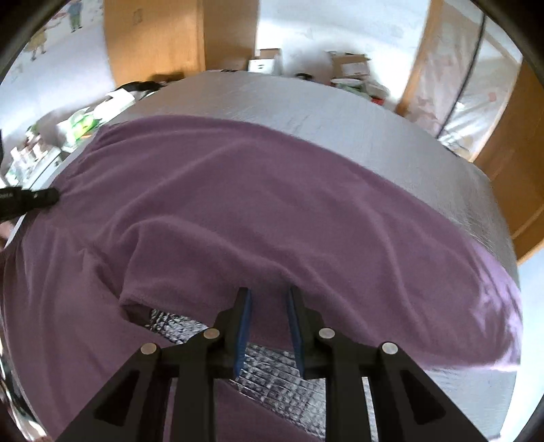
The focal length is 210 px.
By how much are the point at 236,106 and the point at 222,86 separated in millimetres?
150

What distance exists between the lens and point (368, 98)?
0.794 metres

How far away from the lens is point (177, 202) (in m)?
0.168

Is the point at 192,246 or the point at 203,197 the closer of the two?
the point at 192,246

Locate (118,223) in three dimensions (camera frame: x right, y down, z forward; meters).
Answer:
(-0.133, -0.013, 0.148)

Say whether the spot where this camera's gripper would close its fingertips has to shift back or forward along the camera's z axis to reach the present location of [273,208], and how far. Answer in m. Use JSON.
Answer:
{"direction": "forward", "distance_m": 0.046}

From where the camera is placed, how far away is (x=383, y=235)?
17.0 centimetres

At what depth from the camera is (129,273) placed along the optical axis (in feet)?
0.410

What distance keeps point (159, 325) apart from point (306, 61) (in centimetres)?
142.2

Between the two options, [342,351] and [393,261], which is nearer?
[342,351]

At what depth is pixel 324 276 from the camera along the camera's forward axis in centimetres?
13.8

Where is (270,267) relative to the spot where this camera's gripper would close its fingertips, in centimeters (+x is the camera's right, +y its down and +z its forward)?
(-0.1, -1.8, 0.4)

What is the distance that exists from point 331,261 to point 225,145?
16.9 centimetres

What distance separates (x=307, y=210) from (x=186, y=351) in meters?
0.144

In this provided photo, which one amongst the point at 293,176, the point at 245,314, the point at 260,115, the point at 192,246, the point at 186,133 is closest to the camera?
the point at 245,314

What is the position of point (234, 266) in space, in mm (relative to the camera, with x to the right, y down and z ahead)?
(-22, 18, 132)

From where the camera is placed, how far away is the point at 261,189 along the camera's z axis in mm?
186

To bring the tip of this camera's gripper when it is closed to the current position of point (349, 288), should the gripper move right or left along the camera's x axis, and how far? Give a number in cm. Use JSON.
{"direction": "right", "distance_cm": 5.5}

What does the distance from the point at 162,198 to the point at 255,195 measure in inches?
3.33

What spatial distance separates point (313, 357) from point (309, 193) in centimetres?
14.9

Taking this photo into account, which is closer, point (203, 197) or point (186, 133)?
point (203, 197)

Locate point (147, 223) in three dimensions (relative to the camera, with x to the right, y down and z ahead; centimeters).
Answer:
(-9.4, -1.1, 14.0)

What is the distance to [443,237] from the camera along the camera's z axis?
17.5 cm

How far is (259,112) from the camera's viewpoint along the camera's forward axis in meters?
0.292

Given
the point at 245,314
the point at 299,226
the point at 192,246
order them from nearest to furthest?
the point at 245,314, the point at 192,246, the point at 299,226

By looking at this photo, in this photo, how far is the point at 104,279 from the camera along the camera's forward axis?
0.125 m

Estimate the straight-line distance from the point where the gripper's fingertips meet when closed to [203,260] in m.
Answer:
0.051
